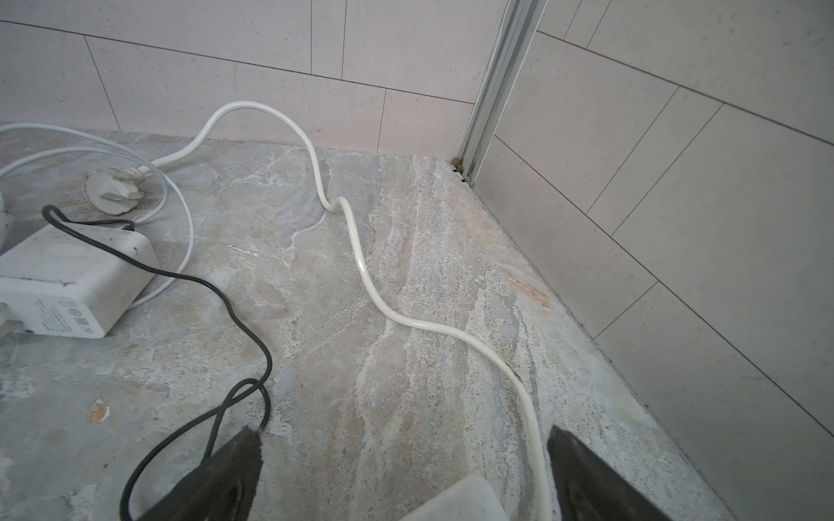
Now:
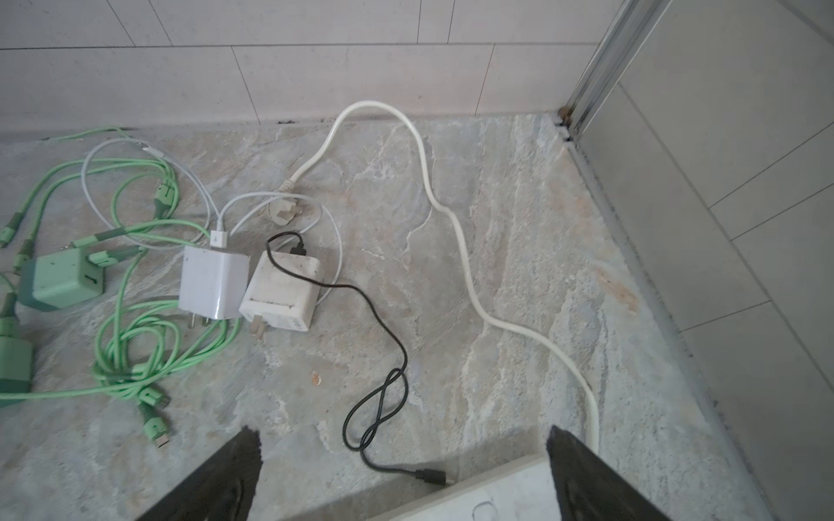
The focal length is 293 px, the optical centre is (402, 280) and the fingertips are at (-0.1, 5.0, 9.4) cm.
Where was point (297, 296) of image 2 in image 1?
[86, 272]
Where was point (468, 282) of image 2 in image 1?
[365, 277]
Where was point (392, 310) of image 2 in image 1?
[261, 311]
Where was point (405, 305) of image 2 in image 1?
[280, 304]
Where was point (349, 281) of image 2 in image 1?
[198, 276]
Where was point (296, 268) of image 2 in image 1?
[98, 241]
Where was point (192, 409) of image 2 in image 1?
out of view
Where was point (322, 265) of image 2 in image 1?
[155, 252]
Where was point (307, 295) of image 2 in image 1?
[108, 273]
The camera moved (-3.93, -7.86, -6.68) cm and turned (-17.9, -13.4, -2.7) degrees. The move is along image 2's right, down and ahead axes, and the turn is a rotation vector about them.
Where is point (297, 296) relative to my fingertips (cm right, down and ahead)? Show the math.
Match in image 1: (86, 272)
Lens distortion: small
Corrected for the turn = (86, 272) rotated by (17.9, 13.4, 2.7) degrees = (196, 175)
Parallax in y = 175 − 296 = -121 px
Pixels from centre = 175 − 280 = -105 px
Depth = (focal length × move down − pixels from centre × move ahead) / parallax = (293 × (-7.86) − (-105) × (-6.68)) / (-121) = (-2302.98 − 701.4) / (-121) = -3004.38 / (-121) = 24.8 cm
Right of the camera = (x − centre x) × depth / focal length = (297 − 402) × 24.8 / 293 = -8.9 cm
Down from the camera = (y − centre y) × depth / focal length = (296 − 280) × 24.8 / 293 = 1.4 cm
From the fingertips = (right, down, depth) − fingertips = (-8.9, 1.4, 24.8) − (-0.1, 5.0, 9.4) = (-8.8, -3.6, 15.4) cm
Between the fingers? no
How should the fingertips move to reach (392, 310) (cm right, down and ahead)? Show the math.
Match in image 1: (261, 311)
Lens distortion: small
Corrected for the turn = (261, 311) rotated by (17.9, 13.4, 2.7) degrees = (338, 214)
Parallax in y = 214 − 310 = -96 px
Pixels from centre = 214 − 280 = -66 px
Depth = (focal length × move down − pixels from centre × move ahead) / parallax = (293 × (-7.86) − (-66) × (-6.68)) / (-96) = (-2302.98 − 440.88) / (-96) = -2743.86 / (-96) = 28.6 cm
Right of the camera = (x − centre x) × depth / focal length = (392 − 402) × 28.6 / 293 = -1.0 cm
Down from the camera = (y − centre y) × depth / focal length = (310 − 280) × 28.6 / 293 = 2.9 cm
From the fingertips = (right, down, depth) − fingertips = (-1.0, 2.9, 28.6) − (-0.1, 5.0, 9.4) = (-0.9, -2.1, 19.2) cm
Between the fingers? no
